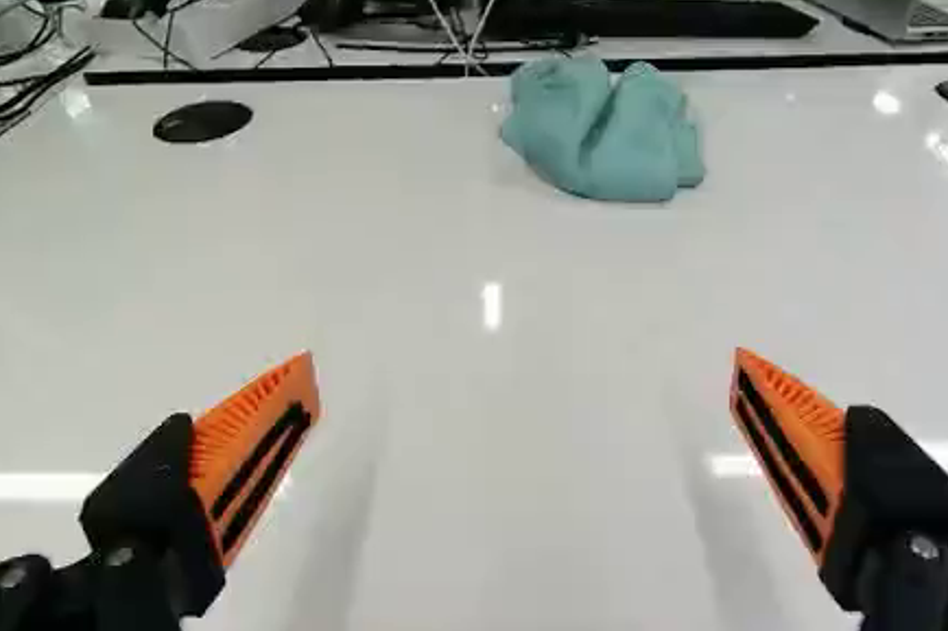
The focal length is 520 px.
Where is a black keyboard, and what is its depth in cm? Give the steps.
Pixel: (529, 16)
Endpoints: (492, 17), (811, 17)
Apparent size = 811 − 492 = 319 px
True size ≈ 42.2 cm
Distance = focal length × true size / apparent size = 520 × 42.2 / 319 = 68.8 cm
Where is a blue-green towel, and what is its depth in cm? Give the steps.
Pixel: (601, 140)
Endpoints: (504, 122), (697, 137)
Apparent size = √((697 − 504)² + (137 − 122)²) = 194 px
True size ≈ 17.7 cm
Distance = focal length × true size / apparent size = 520 × 17.7 / 194 = 47.4 cm
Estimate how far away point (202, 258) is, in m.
0.351
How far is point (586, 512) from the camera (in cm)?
23.0
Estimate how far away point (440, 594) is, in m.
0.204
